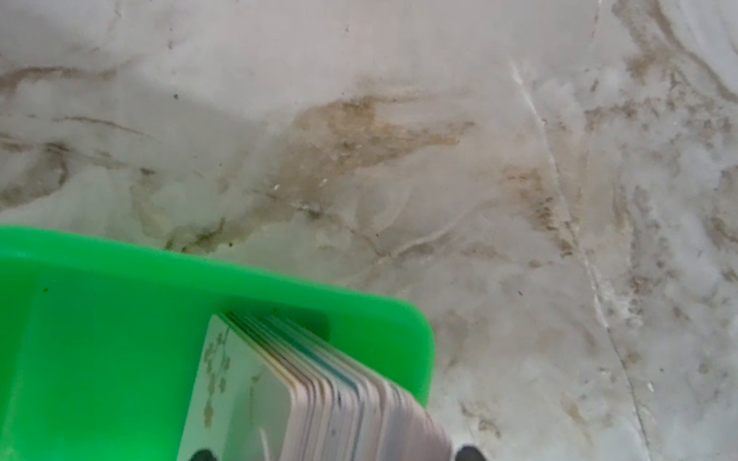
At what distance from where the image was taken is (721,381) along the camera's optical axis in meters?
0.19

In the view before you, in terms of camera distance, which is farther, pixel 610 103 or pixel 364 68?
pixel 610 103

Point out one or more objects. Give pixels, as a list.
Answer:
- bright green tray [14, 407]

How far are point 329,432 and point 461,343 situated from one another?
8.4cm

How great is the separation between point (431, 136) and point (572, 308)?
0.234 feet

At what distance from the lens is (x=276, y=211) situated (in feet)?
0.46

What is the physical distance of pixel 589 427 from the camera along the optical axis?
17.1 centimetres

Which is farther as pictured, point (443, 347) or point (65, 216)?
point (443, 347)

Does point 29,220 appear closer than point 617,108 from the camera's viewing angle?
Yes

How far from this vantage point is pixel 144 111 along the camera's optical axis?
0.423 ft

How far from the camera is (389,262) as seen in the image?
150 millimetres

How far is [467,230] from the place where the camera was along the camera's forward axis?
6.17 inches

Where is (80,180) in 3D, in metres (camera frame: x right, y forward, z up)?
(-0.077, 0.125, 0.012)

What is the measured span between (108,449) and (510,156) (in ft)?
0.45

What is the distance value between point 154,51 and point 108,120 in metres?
0.02

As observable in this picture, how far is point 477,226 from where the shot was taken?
0.16 metres

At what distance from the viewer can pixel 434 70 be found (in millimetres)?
152

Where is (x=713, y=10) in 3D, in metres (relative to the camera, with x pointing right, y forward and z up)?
(0.125, 0.182, 0.075)
